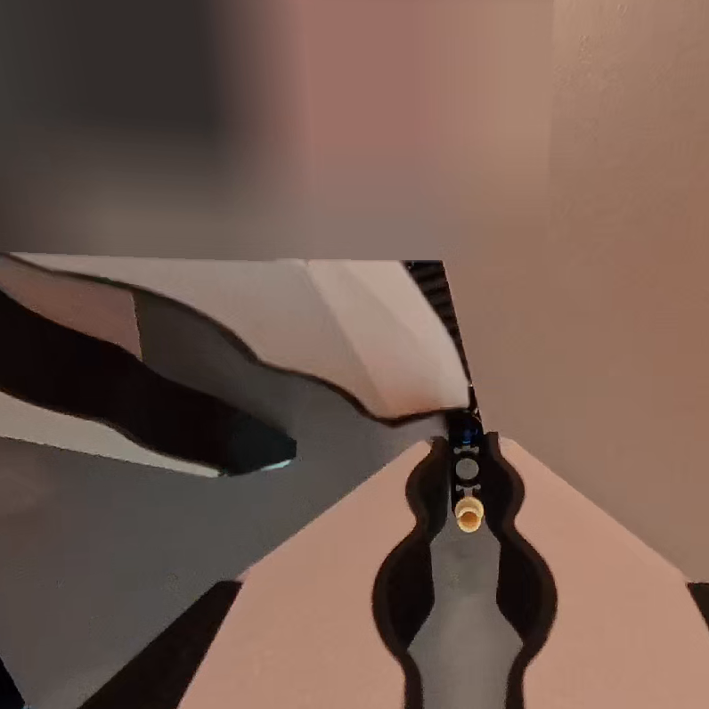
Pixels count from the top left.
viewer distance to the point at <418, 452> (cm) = 12.1
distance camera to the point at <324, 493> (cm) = 17.3
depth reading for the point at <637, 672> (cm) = 7.1
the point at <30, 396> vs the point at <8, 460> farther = point at <8, 460>
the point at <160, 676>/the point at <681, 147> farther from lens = point at <681, 147>
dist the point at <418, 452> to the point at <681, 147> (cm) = 9.9
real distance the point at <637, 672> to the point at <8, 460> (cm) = 16.2
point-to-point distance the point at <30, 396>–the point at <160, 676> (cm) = 6.1
